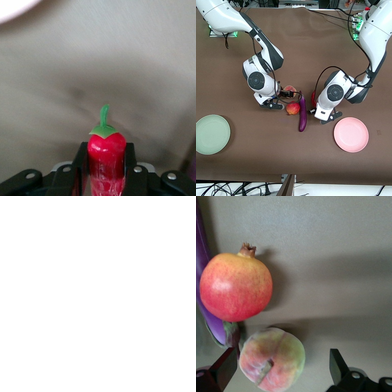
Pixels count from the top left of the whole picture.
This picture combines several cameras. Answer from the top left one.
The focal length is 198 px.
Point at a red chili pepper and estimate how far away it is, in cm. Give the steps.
Position in the image: (106, 152)
Opposite edges: (87, 152), (125, 152)
Size in pixels = 125 - 87 = 38 px
Actual size ≈ 2.7 cm
Distance from the camera = focal length · actual size / size in pixels = 198 · 2.7 / 38 = 14.1 cm
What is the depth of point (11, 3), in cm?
13.7
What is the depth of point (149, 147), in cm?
18.6
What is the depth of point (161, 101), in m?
0.18
